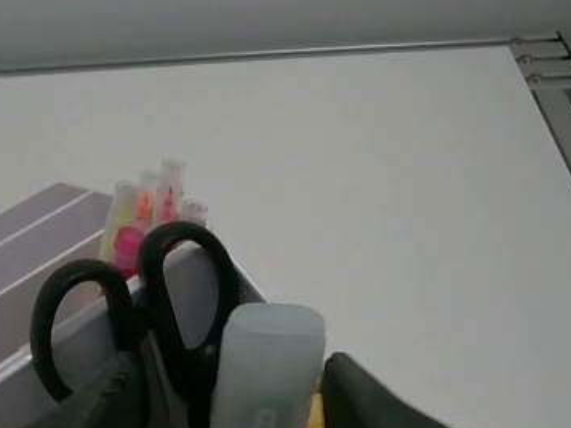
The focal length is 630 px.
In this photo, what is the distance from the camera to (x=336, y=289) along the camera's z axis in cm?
34.7

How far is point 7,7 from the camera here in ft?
1.842

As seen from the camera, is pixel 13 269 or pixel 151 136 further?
pixel 151 136

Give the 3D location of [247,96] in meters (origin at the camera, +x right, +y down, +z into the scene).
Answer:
(-0.030, -0.089, 0.489)

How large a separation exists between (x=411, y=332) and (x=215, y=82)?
0.274 meters

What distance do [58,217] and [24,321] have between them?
0.068 m

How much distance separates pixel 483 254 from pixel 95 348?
25.4 centimetres

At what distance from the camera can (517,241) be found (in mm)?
369

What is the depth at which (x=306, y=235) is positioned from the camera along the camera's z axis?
37.9 centimetres

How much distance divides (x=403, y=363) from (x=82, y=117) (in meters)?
0.311

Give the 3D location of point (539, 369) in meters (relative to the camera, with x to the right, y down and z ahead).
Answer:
(0.123, 0.076, 0.306)

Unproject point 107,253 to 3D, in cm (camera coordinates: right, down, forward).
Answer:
(-5.8, 1.3, 20.2)

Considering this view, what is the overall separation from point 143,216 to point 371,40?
0.427 meters

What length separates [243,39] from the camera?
581 millimetres

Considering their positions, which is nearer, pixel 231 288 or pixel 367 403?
pixel 367 403

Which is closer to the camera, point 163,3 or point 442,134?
point 442,134

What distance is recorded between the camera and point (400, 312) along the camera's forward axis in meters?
0.334

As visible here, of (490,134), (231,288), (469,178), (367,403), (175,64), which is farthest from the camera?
(175,64)

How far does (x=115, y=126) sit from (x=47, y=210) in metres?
0.168

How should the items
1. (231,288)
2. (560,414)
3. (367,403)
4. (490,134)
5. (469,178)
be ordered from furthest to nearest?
(490,134) → (469,178) → (560,414) → (231,288) → (367,403)

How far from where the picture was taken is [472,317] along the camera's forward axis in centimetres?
33.1

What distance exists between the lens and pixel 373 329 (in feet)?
1.072

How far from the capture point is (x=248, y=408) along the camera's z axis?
13.7cm
